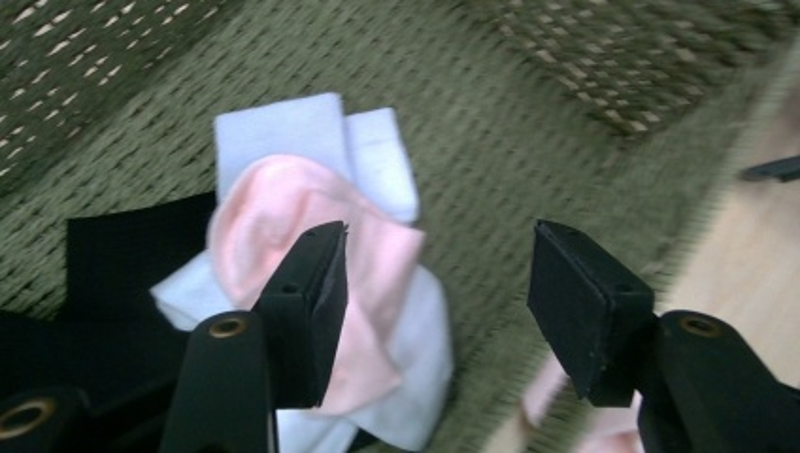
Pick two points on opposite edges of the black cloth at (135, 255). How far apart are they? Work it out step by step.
Physical size ≈ 5.7 cm
Edges: (127, 322), (141, 209)
Size in the image = sqrt((141 - 127)^2 + (322 - 209)^2) = 114 px
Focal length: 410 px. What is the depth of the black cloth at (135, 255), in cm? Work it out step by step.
Depth = focal length * physical size / size in the image = 410 * 5.7 / 114 = 20.5 cm
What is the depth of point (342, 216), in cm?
18.1
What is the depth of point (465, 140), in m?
0.249
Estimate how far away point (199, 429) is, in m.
0.049
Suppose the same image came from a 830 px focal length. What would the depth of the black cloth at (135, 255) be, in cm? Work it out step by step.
Depth = focal length * physical size / size in the image = 830 * 5.7 / 114 = 41.5 cm
